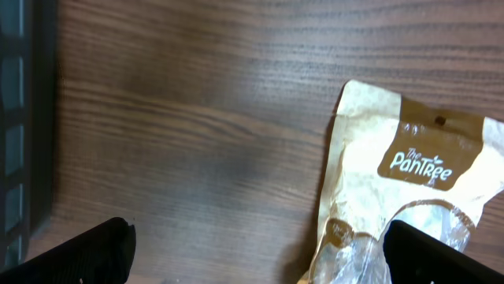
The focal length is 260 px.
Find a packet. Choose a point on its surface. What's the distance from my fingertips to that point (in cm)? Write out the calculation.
Where the fingertips would meet: pixel (250, 233), depth ≈ 9.5 cm
Packet: pixel (415, 170), depth ≈ 19.5 cm
Forward = object depth - fingertip depth = 19.5 - 9.5 = 10.0 cm
Right of the fingertips ≈ 12.6 cm
Down from the fingertips ≈ -1.3 cm
Straight-line distance = √(forward² + right² + down²) = √(10.0² + 12.6² + (-1.3)²) = 16.1 cm
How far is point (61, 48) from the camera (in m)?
0.172
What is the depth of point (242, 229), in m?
0.220
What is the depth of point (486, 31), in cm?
18.2
